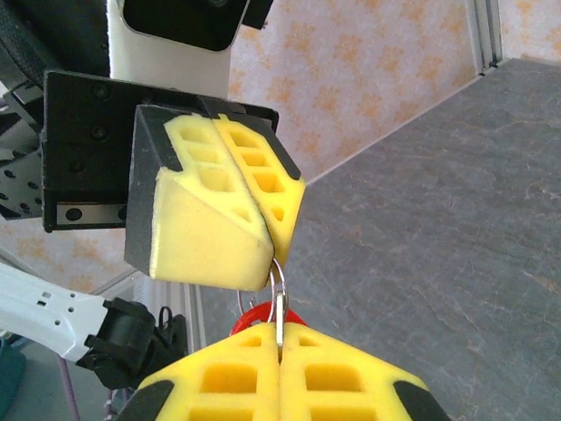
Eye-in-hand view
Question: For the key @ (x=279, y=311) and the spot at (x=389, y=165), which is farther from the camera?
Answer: spot at (x=389, y=165)

